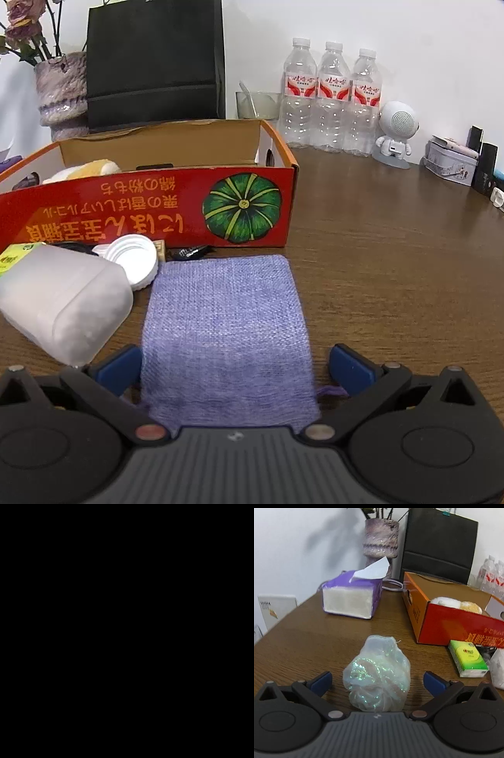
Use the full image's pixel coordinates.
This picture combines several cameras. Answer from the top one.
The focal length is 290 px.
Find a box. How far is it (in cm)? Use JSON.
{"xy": [134, 211], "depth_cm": 20.9}
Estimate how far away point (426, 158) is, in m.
0.501
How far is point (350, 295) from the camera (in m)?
0.195
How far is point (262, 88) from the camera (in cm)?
48.2
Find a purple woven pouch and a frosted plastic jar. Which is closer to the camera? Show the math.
Purple woven pouch: pixel (223, 330), depth ≈ 16.4 cm
Frosted plastic jar: pixel (61, 305), depth ≈ 13.1 cm
Depths: 13.1 < 16.4
Closer: frosted plastic jar
